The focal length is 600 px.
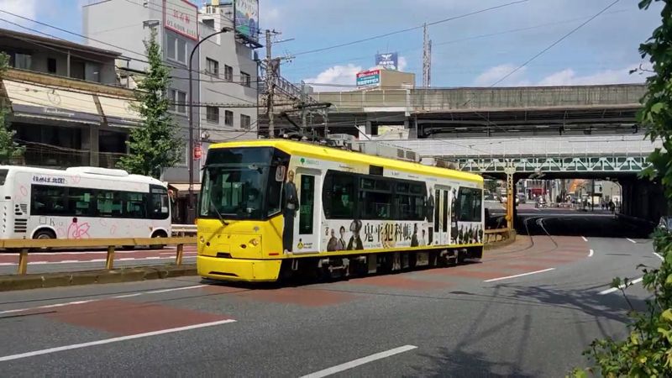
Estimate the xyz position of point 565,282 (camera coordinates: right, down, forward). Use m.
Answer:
(6.24, 2.54, 16.36)

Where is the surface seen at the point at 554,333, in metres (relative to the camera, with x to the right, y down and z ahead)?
(3.30, 2.18, 9.08)

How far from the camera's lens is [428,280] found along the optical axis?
16.0 meters

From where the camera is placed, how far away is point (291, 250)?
13.1 metres

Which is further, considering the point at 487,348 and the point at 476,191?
the point at 476,191

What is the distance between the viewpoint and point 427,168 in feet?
62.1

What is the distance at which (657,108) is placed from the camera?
3303 mm

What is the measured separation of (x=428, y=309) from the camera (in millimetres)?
10922

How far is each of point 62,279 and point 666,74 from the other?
12.2 metres

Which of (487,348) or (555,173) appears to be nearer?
(487,348)

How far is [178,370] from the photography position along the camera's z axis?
20.6 feet

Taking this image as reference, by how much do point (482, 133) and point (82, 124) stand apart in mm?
42656

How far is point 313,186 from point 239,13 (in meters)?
37.5

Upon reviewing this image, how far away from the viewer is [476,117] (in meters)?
59.3

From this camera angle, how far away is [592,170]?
136ft

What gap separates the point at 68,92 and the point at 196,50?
11439mm

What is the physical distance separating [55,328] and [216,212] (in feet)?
17.3

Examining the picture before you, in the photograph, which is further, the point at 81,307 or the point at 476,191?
the point at 476,191

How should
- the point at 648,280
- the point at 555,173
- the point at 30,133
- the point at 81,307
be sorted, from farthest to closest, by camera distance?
1. the point at 555,173
2. the point at 30,133
3. the point at 81,307
4. the point at 648,280

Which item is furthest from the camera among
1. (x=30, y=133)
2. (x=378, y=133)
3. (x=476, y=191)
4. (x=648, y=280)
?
(x=378, y=133)

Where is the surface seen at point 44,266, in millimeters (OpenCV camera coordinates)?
(-8144, 2168, 16812)

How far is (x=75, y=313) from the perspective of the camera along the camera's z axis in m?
9.40

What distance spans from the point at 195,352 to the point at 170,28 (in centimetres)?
3494
